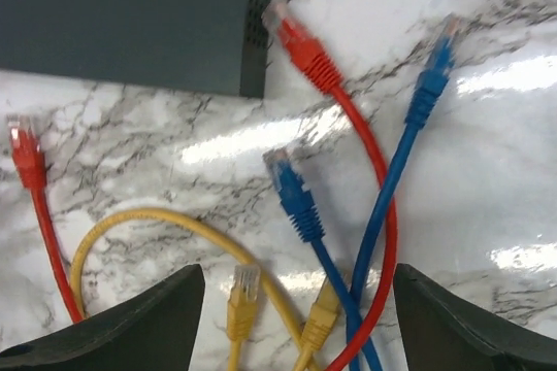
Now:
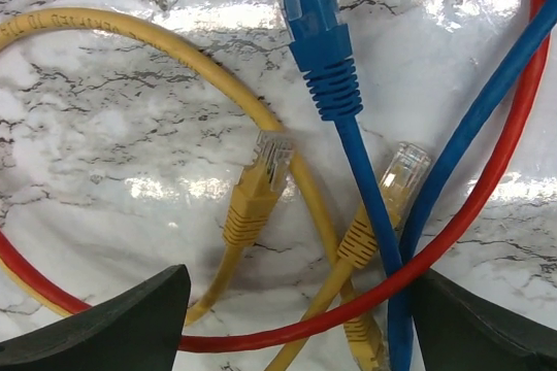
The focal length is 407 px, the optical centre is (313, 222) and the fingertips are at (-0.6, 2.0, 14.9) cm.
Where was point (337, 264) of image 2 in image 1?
[302, 349]
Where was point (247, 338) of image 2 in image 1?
out of view
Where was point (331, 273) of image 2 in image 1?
[299, 357]
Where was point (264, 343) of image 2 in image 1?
out of view
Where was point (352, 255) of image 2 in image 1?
[309, 342]
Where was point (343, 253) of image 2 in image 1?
[304, 340]
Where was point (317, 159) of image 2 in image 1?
[275, 279]
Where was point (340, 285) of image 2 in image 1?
[305, 365]
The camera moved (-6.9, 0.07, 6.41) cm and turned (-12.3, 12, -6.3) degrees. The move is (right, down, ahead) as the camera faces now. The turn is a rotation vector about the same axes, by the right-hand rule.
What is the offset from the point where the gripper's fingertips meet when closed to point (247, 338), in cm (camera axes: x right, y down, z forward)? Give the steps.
Same point in image 1: out of view, so can't triangulate
Depth ~ 14.2 cm
Right of the camera = (x - centre x) * depth / focal length = (247 - 313) * 14.2 / 407 = -2.3 cm
Down from the camera = (y - centre y) * depth / focal length = (338 - 222) * 14.2 / 407 = 4.0 cm
From the fingertips = (right, down, depth) - fingertips = (-2.3, 4.0, 14.2) - (-0.6, 2.0, 14.9) = (-1.7, 2.0, -0.7) cm
Between the fingers? yes
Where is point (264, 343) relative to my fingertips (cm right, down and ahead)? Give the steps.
Same point in image 1: out of view, so can't triangulate
Depth ~ 14.0 cm
Right of the camera = (x - centre x) * depth / focal length = (264 - 313) * 14.0 / 407 = -1.7 cm
Down from the camera = (y - centre y) * depth / focal length = (343 - 222) * 14.0 / 407 = 4.2 cm
From the fingertips = (right, down, depth) - fingertips = (-1.7, 4.2, 14.0) - (-0.6, 2.0, 14.9) = (-1.1, 2.2, -0.9) cm
Between the fingers? yes
